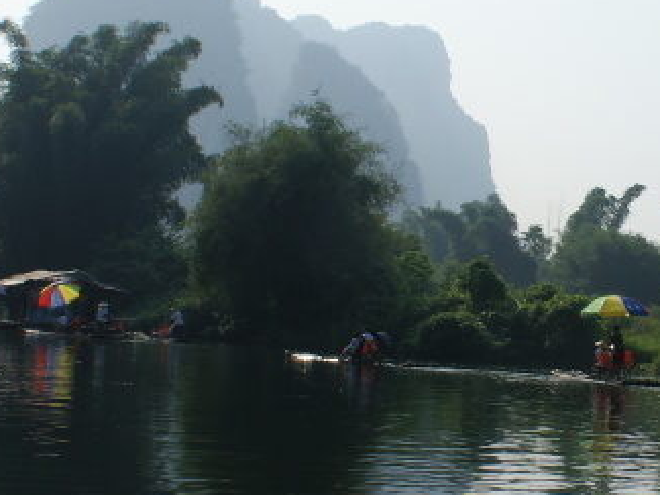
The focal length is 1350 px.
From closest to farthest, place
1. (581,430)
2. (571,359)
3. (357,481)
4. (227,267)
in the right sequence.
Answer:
(357,481) < (581,430) < (571,359) < (227,267)

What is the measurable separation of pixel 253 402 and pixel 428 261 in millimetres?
44360

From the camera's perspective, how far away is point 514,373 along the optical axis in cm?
4650

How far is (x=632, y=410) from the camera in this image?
3035 cm

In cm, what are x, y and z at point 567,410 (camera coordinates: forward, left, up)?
(2972, -524, -364)

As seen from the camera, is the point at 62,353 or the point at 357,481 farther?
the point at 62,353

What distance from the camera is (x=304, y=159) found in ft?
214

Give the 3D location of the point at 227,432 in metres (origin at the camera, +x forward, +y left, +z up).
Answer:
(21.60, 1.54, -2.88)

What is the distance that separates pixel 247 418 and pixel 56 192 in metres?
61.8

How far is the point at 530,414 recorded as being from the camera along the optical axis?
28.1m

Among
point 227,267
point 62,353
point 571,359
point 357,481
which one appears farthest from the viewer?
point 227,267

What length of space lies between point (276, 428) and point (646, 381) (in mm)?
22695

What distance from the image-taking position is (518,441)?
2206cm

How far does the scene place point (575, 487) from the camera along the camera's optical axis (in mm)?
16306

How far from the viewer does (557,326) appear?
2243 inches

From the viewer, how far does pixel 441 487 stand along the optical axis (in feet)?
51.9

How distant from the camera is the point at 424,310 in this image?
63.6 m

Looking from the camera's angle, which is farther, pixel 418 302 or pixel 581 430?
pixel 418 302

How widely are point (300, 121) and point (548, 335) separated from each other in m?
20.3

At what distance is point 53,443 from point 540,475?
6612 mm

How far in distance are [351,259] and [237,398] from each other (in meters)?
35.1

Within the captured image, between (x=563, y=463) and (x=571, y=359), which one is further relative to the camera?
(x=571, y=359)

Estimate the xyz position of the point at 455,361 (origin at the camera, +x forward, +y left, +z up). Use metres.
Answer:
(56.27, -5.19, -4.74)
